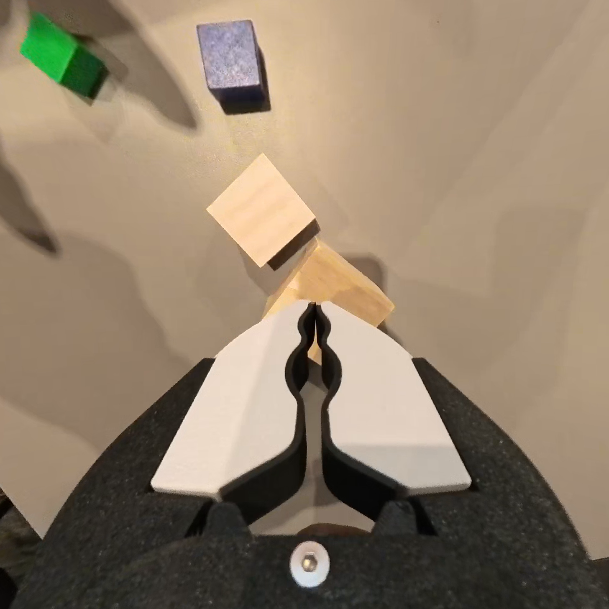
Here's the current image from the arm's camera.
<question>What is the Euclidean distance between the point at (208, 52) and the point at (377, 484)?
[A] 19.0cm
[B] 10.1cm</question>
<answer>[A]</answer>
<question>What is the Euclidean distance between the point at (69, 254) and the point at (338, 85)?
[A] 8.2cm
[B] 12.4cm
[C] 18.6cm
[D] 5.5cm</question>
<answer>[C]</answer>
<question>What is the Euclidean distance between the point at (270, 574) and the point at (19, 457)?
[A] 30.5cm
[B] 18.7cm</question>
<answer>[A]</answer>
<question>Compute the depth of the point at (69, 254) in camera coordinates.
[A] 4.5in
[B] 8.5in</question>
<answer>[B]</answer>
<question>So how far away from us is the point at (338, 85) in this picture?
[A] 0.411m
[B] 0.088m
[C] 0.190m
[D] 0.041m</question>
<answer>[C]</answer>
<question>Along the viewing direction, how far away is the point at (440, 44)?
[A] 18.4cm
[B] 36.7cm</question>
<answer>[A]</answer>
